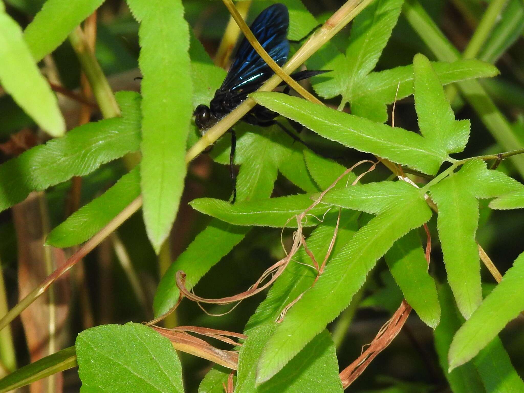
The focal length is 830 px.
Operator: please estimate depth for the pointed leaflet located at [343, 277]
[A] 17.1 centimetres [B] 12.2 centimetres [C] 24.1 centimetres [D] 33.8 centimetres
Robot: [A]
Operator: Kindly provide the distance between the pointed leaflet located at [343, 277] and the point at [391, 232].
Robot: 1.4 centimetres.
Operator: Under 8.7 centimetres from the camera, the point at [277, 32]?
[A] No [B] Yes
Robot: [A]
